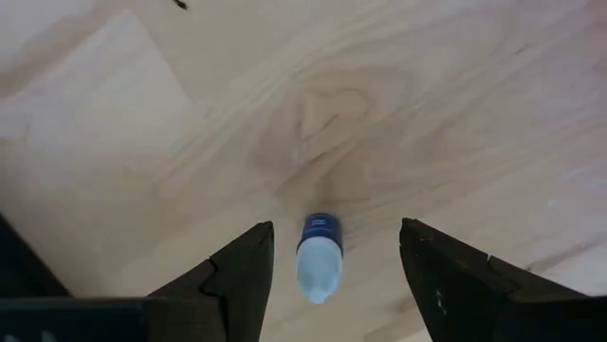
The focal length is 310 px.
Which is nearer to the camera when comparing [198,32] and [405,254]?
[405,254]

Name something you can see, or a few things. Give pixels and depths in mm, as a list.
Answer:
- small bottle (320,256): 117 mm

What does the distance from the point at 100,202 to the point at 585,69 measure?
223 millimetres

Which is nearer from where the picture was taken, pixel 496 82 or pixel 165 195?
pixel 496 82

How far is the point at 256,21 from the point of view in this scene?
0.401 feet

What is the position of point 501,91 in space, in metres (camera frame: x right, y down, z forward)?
(0.079, -0.033, 0.123)

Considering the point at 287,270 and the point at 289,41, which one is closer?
the point at 289,41

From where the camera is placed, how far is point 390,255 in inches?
5.92

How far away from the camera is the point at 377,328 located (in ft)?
0.541

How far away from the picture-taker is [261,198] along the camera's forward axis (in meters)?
0.147

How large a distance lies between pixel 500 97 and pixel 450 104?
0.065 ft

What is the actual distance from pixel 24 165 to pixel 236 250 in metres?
0.145

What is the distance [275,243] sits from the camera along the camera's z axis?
0.154 metres

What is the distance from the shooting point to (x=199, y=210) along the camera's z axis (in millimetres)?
152

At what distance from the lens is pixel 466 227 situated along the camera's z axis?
5.60 inches

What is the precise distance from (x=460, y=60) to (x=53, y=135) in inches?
7.30

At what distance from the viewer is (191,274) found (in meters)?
0.068

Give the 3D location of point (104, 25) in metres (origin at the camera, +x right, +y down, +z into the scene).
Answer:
(-0.085, -0.063, 0.128)
